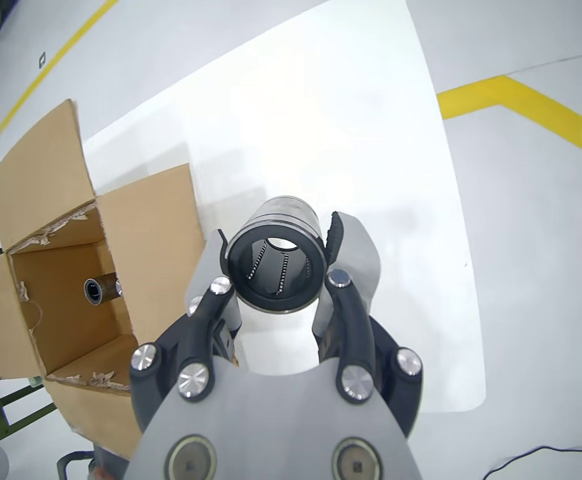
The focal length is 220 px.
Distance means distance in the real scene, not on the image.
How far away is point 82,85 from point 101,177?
1634 mm

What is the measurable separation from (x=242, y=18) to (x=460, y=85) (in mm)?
980

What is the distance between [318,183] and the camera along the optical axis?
0.31 metres

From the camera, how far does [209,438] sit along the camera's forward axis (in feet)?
0.15

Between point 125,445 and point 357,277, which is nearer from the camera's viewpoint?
point 357,277

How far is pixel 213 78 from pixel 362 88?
0.772ft

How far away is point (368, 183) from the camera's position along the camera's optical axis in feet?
0.93

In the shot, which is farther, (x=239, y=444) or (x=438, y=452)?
(x=438, y=452)

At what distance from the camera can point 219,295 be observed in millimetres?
88

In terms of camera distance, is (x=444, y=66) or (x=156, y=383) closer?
(x=156, y=383)

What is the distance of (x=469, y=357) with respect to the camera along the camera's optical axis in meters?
0.26

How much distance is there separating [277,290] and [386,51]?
324 mm

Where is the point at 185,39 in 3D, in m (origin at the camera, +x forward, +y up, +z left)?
(1.061, 0.991, 0.503)

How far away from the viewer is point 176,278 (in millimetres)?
208

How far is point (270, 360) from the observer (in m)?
0.36

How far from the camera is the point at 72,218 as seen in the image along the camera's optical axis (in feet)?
0.84

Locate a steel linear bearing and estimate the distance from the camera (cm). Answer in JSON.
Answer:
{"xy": [287, 210], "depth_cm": 11.8}

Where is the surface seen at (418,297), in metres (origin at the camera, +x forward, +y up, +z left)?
(0.278, -0.090, -0.181)
